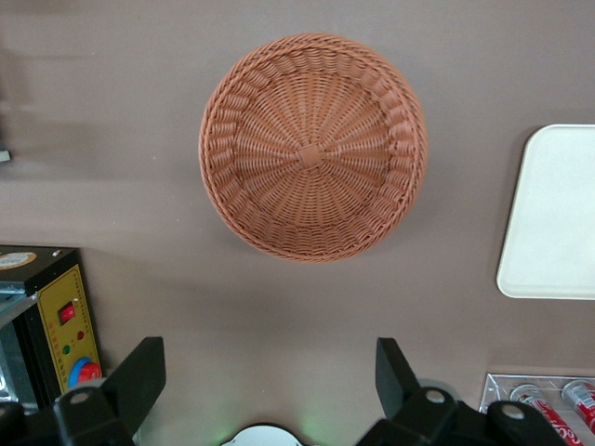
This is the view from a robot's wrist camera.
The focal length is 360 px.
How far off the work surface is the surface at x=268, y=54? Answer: ~5.6 cm
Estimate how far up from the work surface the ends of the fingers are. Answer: ~39.0 cm
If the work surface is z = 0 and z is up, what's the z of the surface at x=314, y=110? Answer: ~1.7 cm
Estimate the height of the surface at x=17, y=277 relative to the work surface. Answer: ~11.2 cm
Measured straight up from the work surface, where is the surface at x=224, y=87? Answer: ~5.4 cm
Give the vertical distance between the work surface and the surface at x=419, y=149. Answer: ~5.5 cm
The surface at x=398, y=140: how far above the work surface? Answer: ~2.3 cm
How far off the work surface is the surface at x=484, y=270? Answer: ~0.0 cm
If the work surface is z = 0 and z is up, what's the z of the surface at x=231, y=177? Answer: ~2.2 cm
